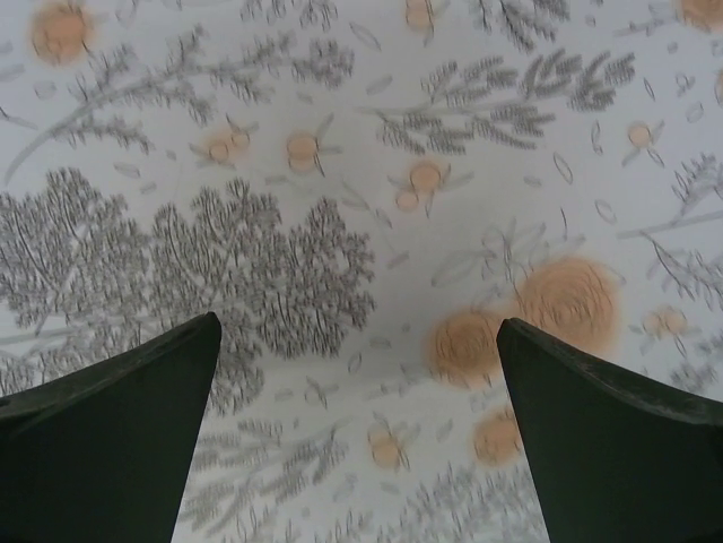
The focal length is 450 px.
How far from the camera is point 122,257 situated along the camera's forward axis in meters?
0.160

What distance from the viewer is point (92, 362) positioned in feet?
0.525

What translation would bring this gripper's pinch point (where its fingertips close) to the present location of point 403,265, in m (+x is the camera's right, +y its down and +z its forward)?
(0.017, -0.021, 0.021)

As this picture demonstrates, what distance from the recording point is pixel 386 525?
6.80 inches

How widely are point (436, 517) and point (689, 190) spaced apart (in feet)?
0.549

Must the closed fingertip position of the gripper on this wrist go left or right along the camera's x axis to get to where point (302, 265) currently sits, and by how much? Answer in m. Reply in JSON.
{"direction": "left", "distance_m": 0.021}

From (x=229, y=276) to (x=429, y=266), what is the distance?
7.5 centimetres

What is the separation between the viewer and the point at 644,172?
0.178 metres

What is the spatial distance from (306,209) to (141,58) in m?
0.080

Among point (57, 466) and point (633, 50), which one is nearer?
point (57, 466)

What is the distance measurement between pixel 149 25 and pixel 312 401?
14.9 cm

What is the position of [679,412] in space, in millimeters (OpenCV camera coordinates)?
(52, 23, 72)

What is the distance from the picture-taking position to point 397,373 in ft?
0.561

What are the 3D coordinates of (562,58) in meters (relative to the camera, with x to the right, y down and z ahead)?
(0.078, -0.083, 0.173)

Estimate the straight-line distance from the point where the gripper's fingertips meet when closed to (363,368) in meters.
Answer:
0.028

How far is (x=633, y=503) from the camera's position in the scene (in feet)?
0.252

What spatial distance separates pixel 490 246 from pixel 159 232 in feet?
0.407

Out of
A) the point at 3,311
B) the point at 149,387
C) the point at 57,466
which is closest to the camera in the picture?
the point at 57,466

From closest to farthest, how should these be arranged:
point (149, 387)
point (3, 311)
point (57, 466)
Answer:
point (57, 466)
point (149, 387)
point (3, 311)

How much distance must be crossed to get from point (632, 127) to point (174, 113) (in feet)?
0.581

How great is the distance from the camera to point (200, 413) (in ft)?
0.435

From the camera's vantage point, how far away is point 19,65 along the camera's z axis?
6.08 inches

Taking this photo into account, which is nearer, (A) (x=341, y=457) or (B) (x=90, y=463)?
(B) (x=90, y=463)

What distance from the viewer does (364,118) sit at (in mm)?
166

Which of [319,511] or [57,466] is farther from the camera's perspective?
[319,511]

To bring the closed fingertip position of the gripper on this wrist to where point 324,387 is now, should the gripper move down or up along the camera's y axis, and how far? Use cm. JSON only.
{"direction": "down", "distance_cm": 2.5}

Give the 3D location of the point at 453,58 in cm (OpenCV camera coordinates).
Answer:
(3.4, -8.1, 16.9)
